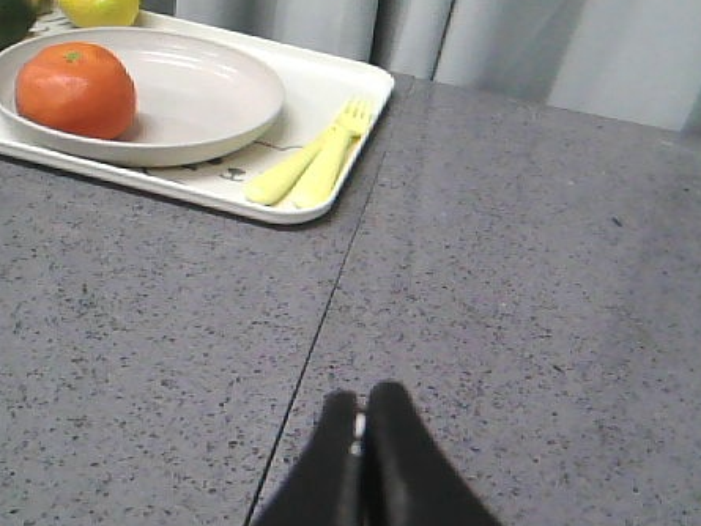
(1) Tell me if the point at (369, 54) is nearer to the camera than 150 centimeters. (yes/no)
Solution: Yes.
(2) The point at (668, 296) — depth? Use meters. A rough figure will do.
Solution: Around 0.46 meters.
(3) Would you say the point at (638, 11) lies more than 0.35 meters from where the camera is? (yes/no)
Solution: Yes.
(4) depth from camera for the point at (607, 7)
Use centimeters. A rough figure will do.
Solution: Estimated at 66 centimeters.
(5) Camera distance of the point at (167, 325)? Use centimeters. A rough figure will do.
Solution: Approximately 38 centimeters.
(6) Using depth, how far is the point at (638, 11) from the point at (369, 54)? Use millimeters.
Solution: I'd say 237 millimeters.
